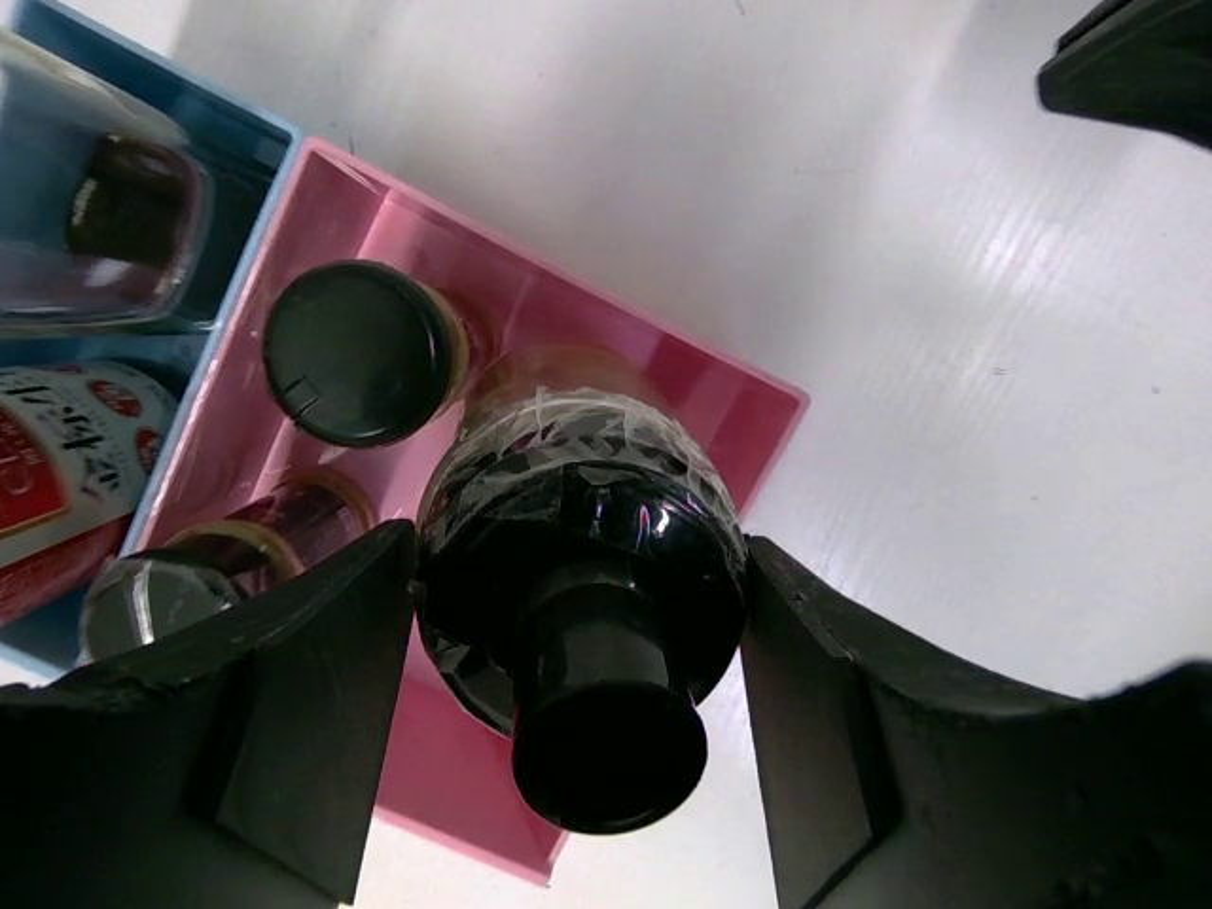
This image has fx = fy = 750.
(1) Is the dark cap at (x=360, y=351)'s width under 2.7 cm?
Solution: No.
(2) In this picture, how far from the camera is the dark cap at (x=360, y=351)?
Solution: About 0.161 m.
